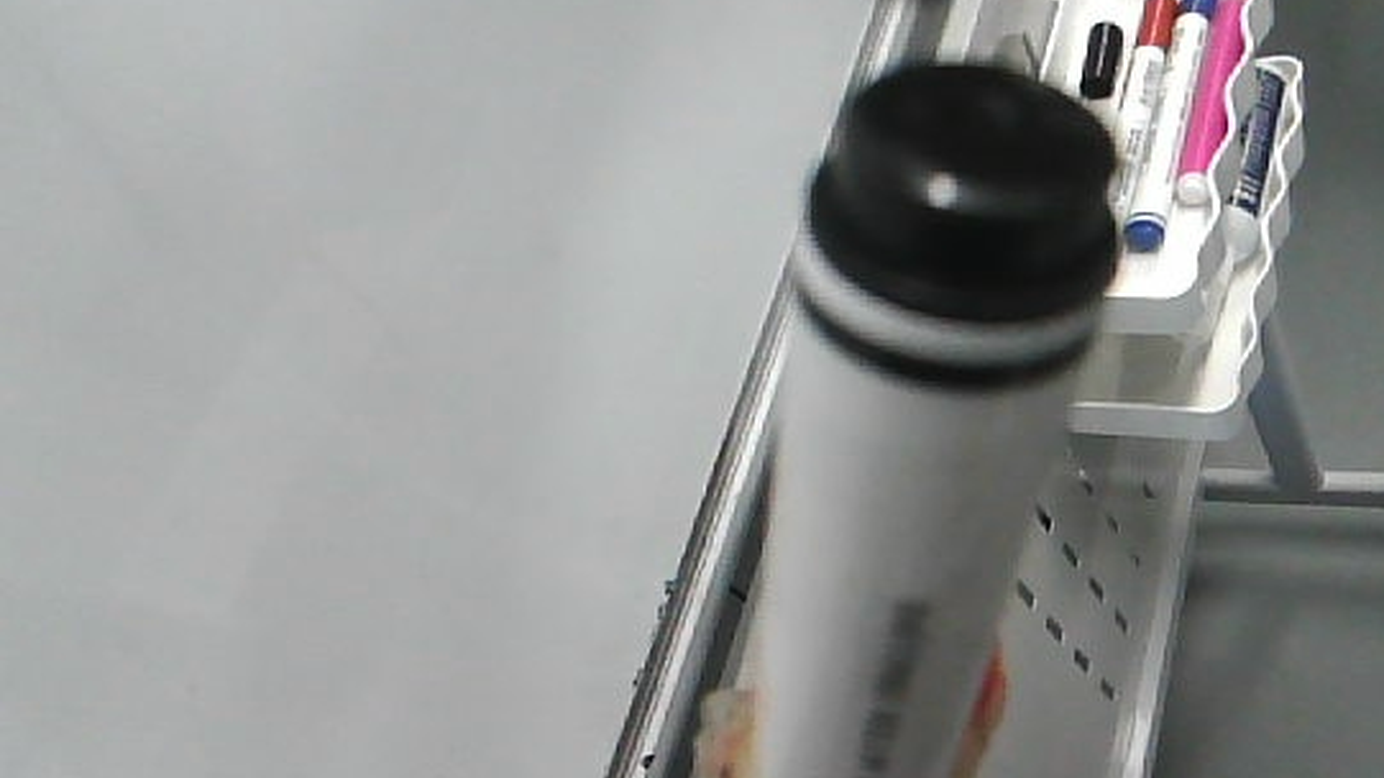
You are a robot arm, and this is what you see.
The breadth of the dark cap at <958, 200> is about 0.5 in.
